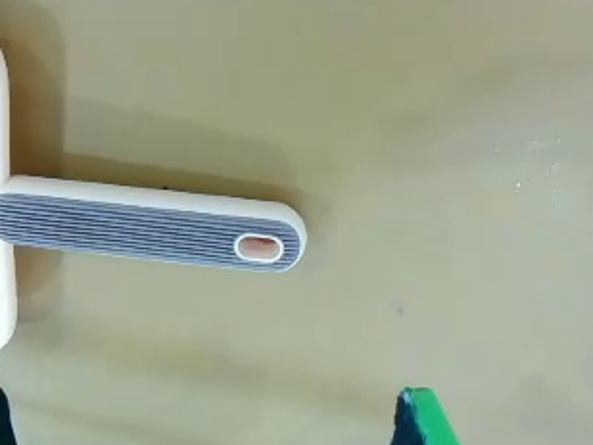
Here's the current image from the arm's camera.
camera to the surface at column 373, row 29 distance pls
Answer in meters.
0.212 meters.
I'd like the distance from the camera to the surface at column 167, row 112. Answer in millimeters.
231 millimeters.
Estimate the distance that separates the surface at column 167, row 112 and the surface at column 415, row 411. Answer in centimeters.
14.0 centimeters.
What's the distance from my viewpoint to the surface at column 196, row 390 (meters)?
0.286 meters.
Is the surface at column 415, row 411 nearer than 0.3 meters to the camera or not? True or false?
True.
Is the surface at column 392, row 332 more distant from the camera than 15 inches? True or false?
False.
